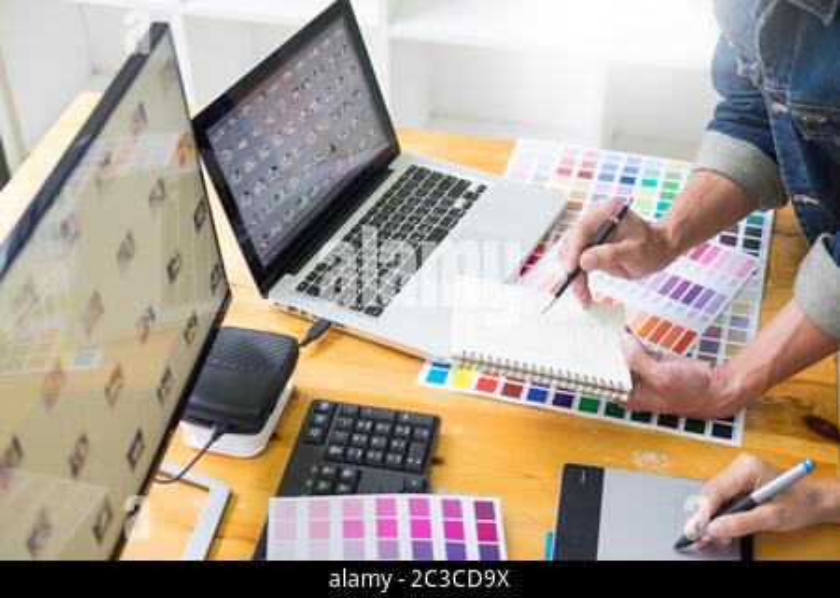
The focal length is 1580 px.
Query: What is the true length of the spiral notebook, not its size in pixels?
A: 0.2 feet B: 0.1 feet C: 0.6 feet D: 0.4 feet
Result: C
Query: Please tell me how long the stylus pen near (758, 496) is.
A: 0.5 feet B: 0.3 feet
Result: A
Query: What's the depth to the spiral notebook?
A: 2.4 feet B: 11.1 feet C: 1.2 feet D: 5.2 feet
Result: D
